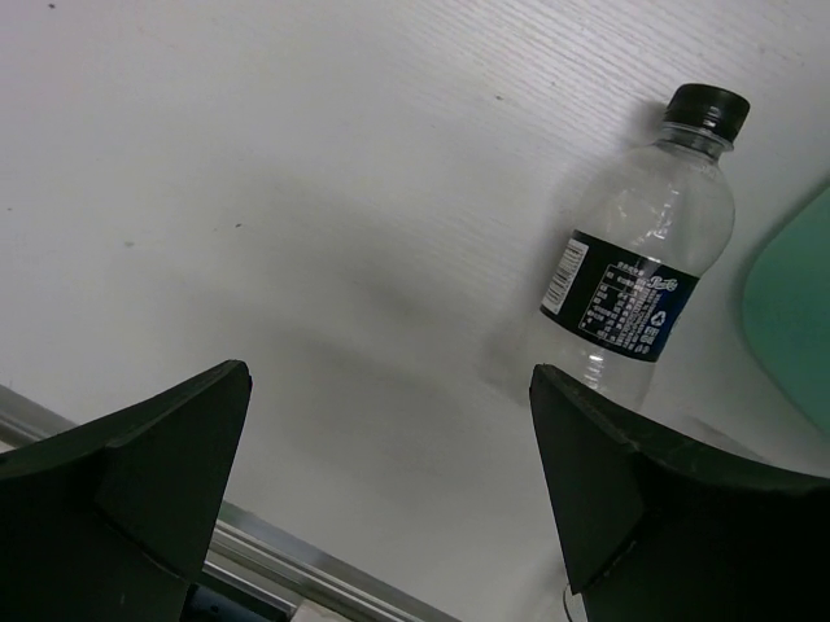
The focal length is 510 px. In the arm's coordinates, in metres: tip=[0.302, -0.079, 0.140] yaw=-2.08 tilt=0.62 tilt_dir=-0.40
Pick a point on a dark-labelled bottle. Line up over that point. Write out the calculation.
Dark-labelled bottle: pixel (642, 259)
Spot straight below the gripper: (415, 282)
Error right in the picture ≈ 0.096 m
Error up in the picture ≈ 0.023 m
Picture right, in the arm's axes = (cos(yaw), sin(yaw)) = (cos(-2.08), sin(-2.08)) = (-0.487, -0.873)
Picture up, in the arm's axes = (-sin(yaw), cos(yaw)) = (0.873, -0.487)
Move = error right · picture right + error up · picture up = 0.096 · (-0.487, -0.873) + 0.023 · (0.873, -0.487) = (-0.027, -0.095) m
Target = tip + move = (0.302, -0.079) + (-0.027, -0.095) = (0.275, -0.174) m
Length of the move = √((-0.027)² + (-0.095)²) = 0.099 m
Lined up already (within 0.02 m)? 0.099 ≥ 0.02, so no
